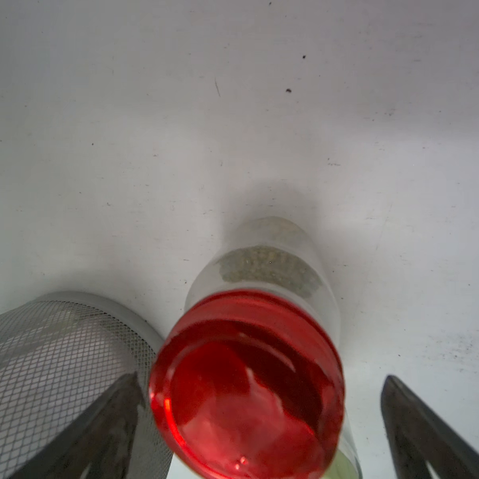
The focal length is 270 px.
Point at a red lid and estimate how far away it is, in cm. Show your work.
Position in the image: (248, 384)
Opposite edges: (149, 384), (343, 384)
Size in the image = 343 - 149 = 194 px
True size ≈ 6.2 cm
Distance from the camera = focal length * true size / size in the image = 270 * 6.2 / 194 = 8.6 cm
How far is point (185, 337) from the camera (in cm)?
8.0
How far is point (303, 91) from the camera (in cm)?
18.6
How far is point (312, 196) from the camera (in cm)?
20.0
